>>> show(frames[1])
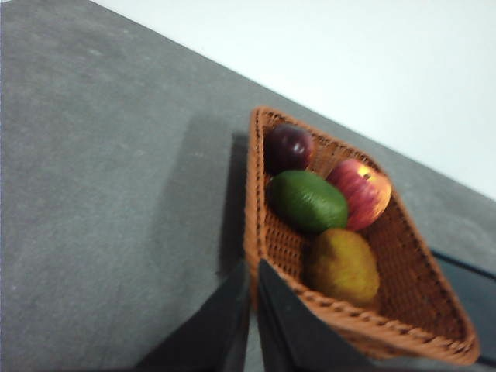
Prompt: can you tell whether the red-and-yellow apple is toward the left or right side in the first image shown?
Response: right

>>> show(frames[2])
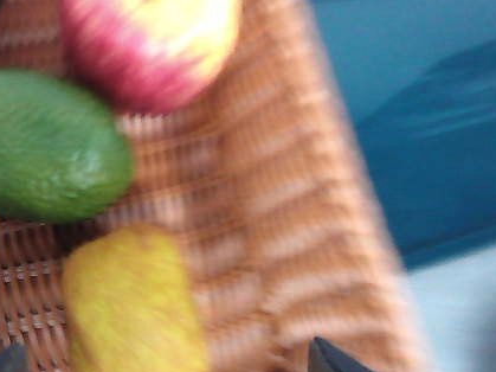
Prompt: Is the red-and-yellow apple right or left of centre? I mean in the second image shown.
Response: left

